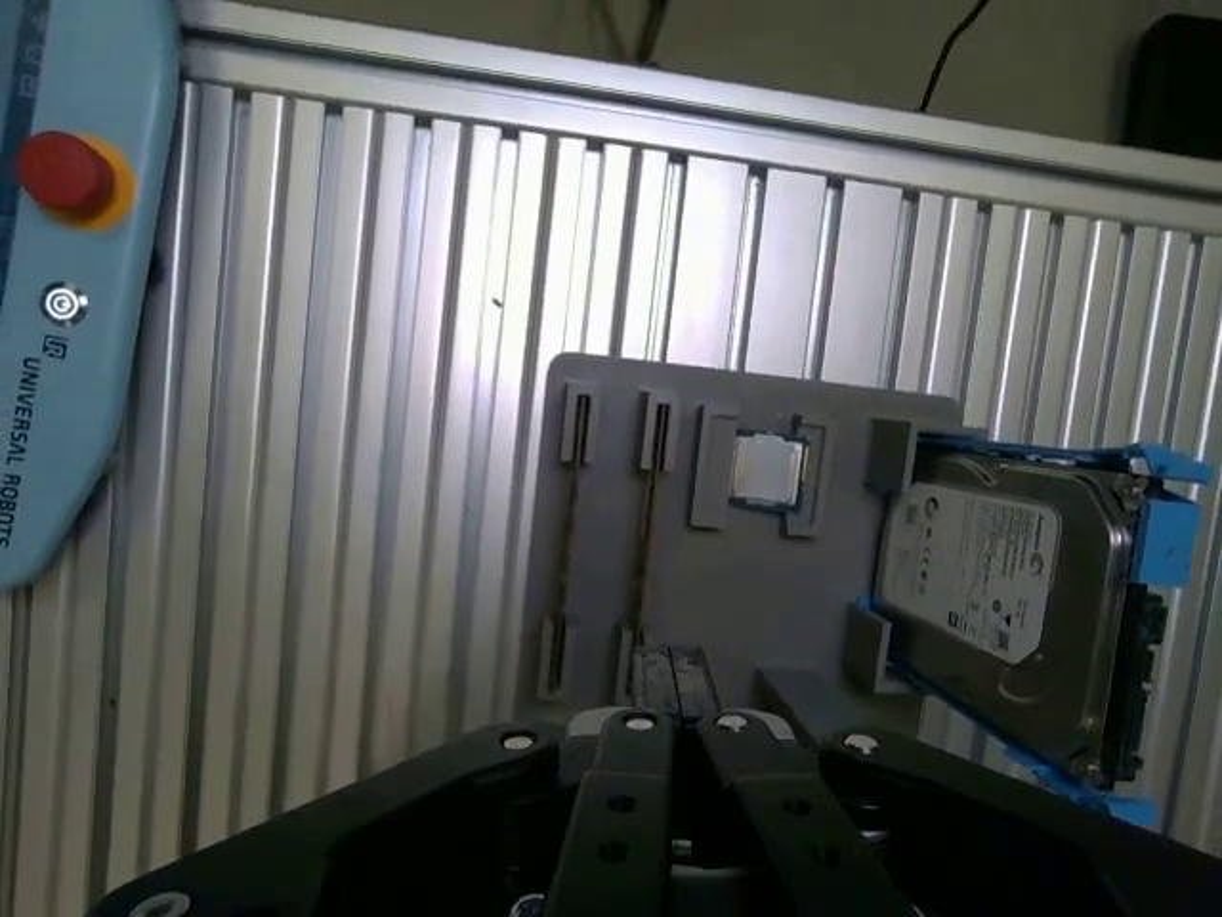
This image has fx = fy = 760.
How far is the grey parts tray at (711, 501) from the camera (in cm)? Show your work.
Actual size ≈ 17.1 cm
Edges: (533, 528), (875, 562)
Size in pixels = √((875 − 533)² + (562 − 528)²) = 344 px
Distance = focal length × actual size ÷ size in pixels = 760 × 17.1 ÷ 344 = 37.8 cm
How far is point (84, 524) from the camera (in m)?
0.345
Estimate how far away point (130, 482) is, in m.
0.345
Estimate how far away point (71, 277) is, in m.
0.304
